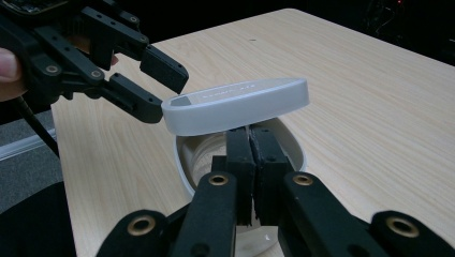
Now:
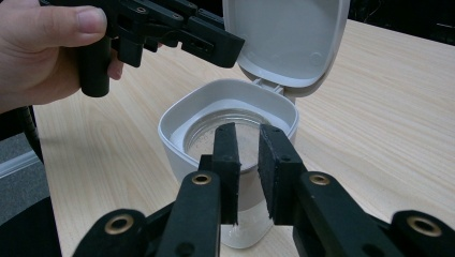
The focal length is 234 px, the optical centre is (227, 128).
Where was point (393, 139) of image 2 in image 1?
[393, 159]
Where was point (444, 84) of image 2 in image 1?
[449, 107]
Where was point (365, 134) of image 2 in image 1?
[367, 151]
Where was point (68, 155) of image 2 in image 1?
[82, 148]
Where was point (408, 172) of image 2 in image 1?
[405, 192]
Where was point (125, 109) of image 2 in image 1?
hidden
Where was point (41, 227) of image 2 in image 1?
[51, 214]
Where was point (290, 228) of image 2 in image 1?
hidden
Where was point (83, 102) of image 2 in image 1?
hidden
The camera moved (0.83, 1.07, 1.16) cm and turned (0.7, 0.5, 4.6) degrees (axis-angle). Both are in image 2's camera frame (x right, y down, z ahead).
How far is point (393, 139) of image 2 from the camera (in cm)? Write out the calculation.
In image 1: (393, 159)
Lens distortion: small
With the camera's turn undone = (393, 159) rotated by (-0.7, -0.5, -4.6) degrees = (392, 148)
Disparity in y = 148 - 139 = 9 px, too small to triangulate
Depth by eye ~ 25.0 cm
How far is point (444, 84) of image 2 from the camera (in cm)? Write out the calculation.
In image 1: (449, 107)
Lens distortion: small
With the camera's turn undone = (449, 107) rotated by (-0.7, -0.5, -4.6) degrees = (443, 93)
Disparity in y = 93 - 84 = 9 px, too small to triangulate
Depth by eye ~ 31.3 cm
